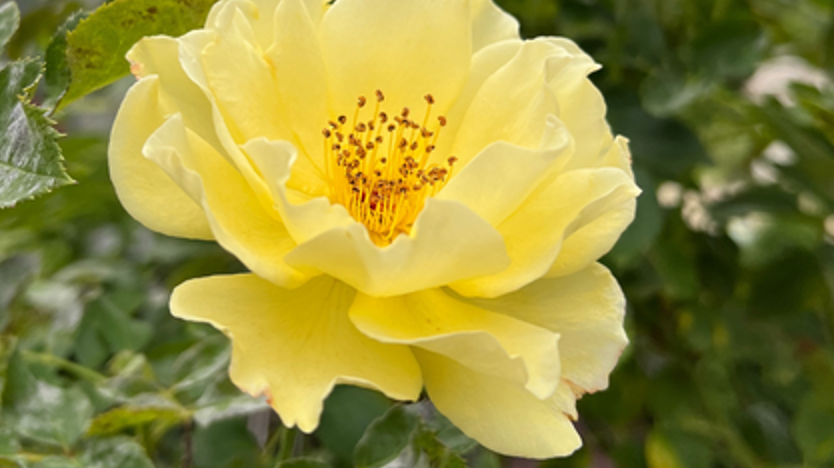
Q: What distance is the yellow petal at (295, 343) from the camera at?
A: Roughly 0.205 metres.
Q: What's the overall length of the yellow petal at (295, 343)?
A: Roughly 0.040 metres.
